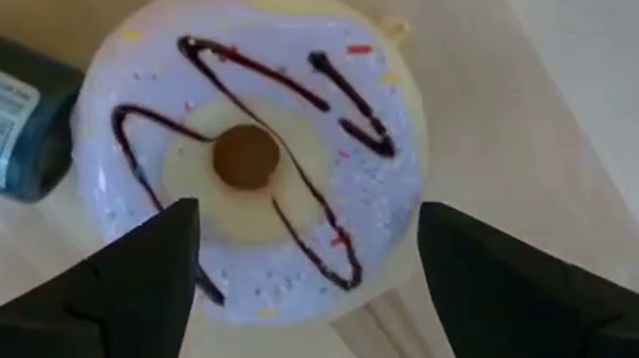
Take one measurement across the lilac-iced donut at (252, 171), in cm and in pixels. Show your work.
Actual size ≈ 7.8 cm
Opposite edges: (108, 37), (396, 243)
Apparent size = √((396 - 108)² + (243 - 37)²) = 354 px
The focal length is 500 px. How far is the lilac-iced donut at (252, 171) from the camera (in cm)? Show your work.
Distance = focal length × actual size / apparent size = 500 × 7.8 / 354 = 11.0 cm
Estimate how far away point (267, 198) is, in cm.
11.1
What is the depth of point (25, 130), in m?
0.10
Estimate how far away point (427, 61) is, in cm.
12.5
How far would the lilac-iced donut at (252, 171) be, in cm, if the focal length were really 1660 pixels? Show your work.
Distance = focal length × actual size / apparent size = 1660 × 7.8 / 354 = 36.6 cm
